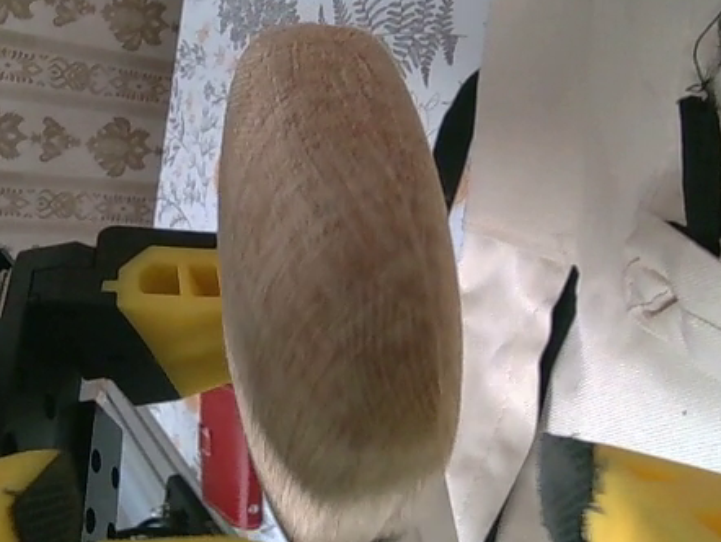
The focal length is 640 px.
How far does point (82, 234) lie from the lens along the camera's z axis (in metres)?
0.695

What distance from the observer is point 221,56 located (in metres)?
0.539

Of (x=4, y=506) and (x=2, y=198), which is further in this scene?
(x=2, y=198)

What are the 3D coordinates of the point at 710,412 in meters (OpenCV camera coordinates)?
(0.104, 0.042, 0.202)

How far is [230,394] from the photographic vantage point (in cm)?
48.8

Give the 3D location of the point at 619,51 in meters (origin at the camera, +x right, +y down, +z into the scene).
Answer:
(0.087, -0.074, 0.218)

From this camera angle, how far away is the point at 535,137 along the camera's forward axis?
257mm

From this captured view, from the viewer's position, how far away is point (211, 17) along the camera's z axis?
553mm

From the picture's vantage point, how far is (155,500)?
638mm

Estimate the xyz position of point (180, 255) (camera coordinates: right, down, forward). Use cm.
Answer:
(-4.8, -0.4, 16.5)

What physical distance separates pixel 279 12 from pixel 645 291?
14.22 inches

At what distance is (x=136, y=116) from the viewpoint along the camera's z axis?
689 mm

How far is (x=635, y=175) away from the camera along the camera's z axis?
212 millimetres

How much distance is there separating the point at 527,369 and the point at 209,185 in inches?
14.96

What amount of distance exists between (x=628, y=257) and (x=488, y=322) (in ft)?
0.244

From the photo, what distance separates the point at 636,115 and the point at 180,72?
496 millimetres

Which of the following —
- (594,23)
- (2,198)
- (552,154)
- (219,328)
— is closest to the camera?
(219,328)

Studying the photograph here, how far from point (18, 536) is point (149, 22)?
0.691 m

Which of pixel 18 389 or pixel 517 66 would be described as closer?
pixel 18 389

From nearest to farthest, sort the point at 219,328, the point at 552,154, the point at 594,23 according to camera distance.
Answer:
1. the point at 219,328
2. the point at 594,23
3. the point at 552,154

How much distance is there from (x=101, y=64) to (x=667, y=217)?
619 millimetres

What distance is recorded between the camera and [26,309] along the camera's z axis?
15.0 cm
